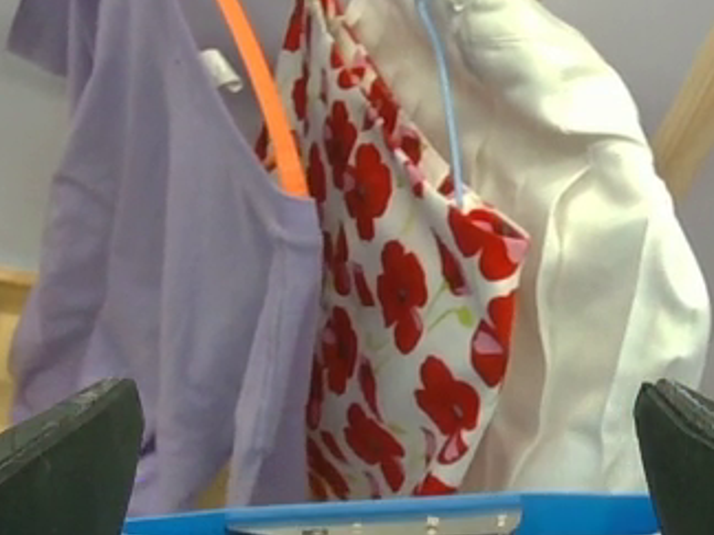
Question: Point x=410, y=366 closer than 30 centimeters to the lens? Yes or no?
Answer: no

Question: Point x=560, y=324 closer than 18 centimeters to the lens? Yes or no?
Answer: no

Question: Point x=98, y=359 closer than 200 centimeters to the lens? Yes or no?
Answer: yes

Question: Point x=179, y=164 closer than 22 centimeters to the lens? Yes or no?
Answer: no

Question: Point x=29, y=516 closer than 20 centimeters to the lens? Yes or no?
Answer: yes

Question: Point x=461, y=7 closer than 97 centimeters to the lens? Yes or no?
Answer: yes

